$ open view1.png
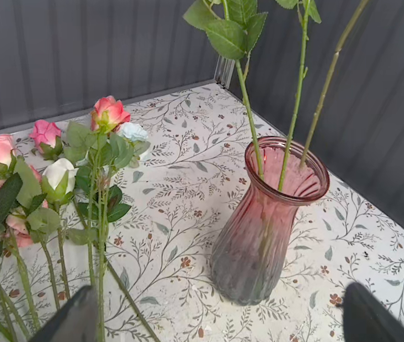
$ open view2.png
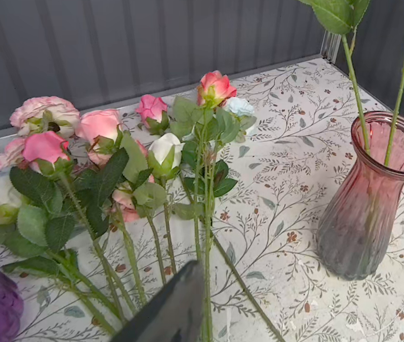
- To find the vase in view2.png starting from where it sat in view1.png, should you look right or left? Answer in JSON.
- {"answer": "right"}
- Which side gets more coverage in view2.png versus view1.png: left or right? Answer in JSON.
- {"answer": "left"}
